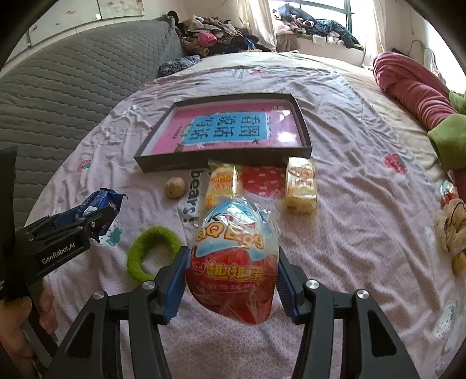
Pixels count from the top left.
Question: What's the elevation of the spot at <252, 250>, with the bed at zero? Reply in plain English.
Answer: It's 93 mm up.

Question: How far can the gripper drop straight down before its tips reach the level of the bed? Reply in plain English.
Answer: The drop is 51 mm.

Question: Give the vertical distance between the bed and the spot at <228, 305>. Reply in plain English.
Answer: Its height is 81 mm.

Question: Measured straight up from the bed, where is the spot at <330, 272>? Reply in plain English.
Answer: It's 0 mm up.

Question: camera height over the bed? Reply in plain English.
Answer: The camera is at 173 mm.

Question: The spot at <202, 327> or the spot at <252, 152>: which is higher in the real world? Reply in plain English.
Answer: The spot at <252, 152> is higher.

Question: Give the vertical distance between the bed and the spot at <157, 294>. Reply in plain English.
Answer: Its height is 100 mm.

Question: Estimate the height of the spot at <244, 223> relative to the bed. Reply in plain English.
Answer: It's 95 mm up.

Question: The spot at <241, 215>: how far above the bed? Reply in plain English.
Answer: Its height is 94 mm.

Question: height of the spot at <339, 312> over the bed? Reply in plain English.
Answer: It's 90 mm up.

